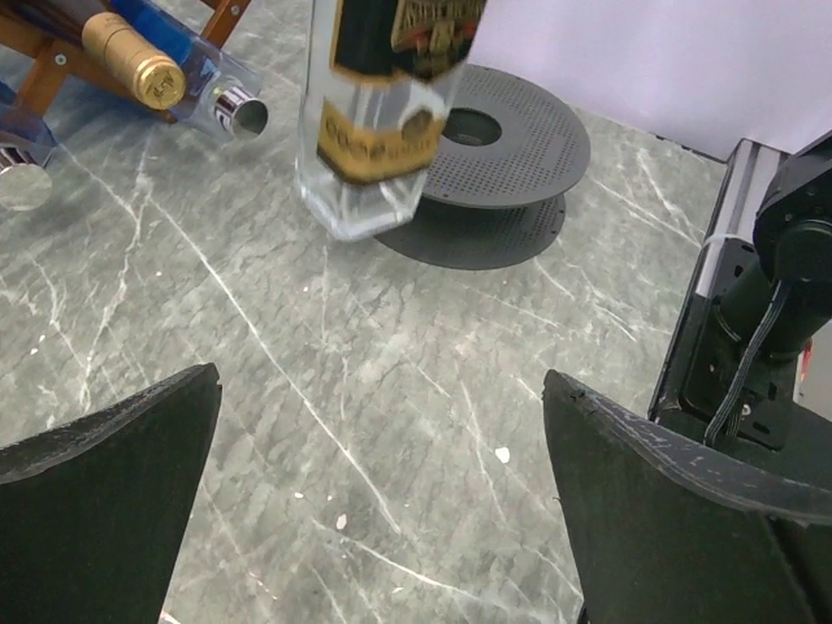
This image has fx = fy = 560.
Would a sideways shift to the camera's right take the gripper toward or away from the wine bottle at x=89, y=29?
away from
Scanning the camera image from right to left, does the wine bottle at x=89, y=29 show up later than the gripper?
yes
